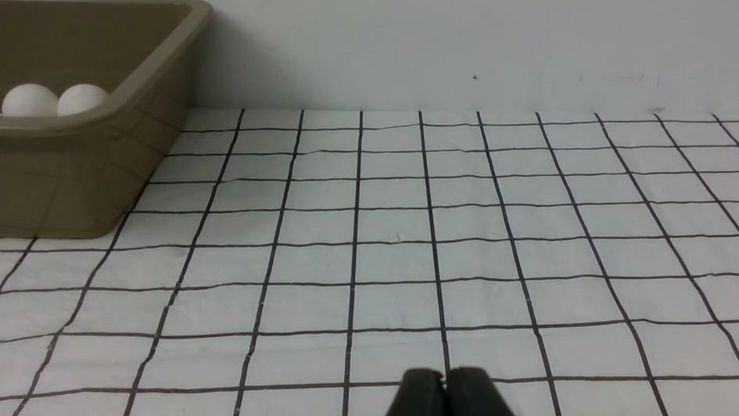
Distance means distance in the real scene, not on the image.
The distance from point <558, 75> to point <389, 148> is fifteen centimetres.
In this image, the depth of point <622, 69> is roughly fifty-six centimetres.
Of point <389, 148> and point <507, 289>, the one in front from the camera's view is point <507, 289>.
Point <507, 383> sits thirty-three centimetres from the camera.
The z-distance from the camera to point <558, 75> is fifty-seven centimetres.
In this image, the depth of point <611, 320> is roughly thirty-six centimetres.
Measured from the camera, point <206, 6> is fifty-four centimetres away.
